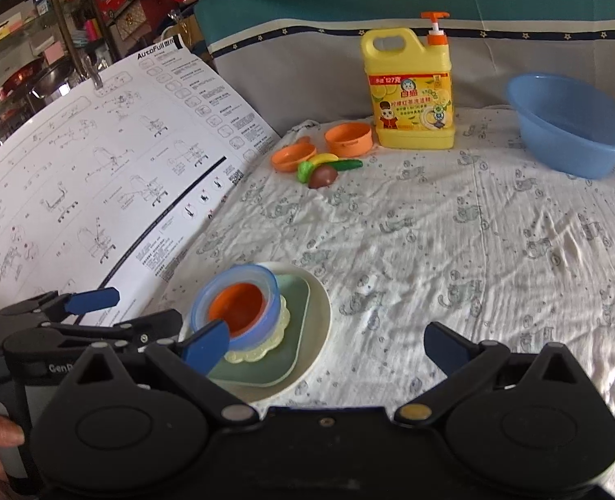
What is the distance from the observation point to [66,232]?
0.426 m

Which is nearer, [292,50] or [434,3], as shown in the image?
[434,3]

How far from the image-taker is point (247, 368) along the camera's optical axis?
0.293m

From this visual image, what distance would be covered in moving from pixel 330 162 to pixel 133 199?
386 mm

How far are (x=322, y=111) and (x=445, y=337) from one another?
0.719 metres

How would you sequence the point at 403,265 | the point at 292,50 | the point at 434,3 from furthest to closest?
the point at 292,50 > the point at 434,3 > the point at 403,265

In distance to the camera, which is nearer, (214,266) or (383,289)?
(383,289)

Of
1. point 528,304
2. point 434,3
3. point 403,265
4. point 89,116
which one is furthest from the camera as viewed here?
point 89,116

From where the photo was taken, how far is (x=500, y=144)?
455 millimetres

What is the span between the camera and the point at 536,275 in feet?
0.888

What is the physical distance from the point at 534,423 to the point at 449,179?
0.444 m

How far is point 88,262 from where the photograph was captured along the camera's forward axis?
43.9 cm

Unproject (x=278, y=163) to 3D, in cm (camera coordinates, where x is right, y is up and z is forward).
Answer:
(-6.0, 17.5, 59.4)

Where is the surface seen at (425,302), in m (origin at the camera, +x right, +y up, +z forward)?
(0.123, -0.056, 0.298)

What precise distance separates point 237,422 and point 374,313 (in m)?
0.272

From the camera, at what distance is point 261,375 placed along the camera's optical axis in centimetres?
28.0

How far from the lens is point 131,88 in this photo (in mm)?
579

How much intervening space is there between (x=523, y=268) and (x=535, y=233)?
0.223ft

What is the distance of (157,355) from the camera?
0.261ft

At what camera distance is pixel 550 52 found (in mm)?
352

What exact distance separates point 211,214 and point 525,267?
0.554m

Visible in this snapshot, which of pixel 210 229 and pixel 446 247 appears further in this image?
pixel 210 229

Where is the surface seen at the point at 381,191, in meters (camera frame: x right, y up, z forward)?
(0.112, 0.089, 0.448)
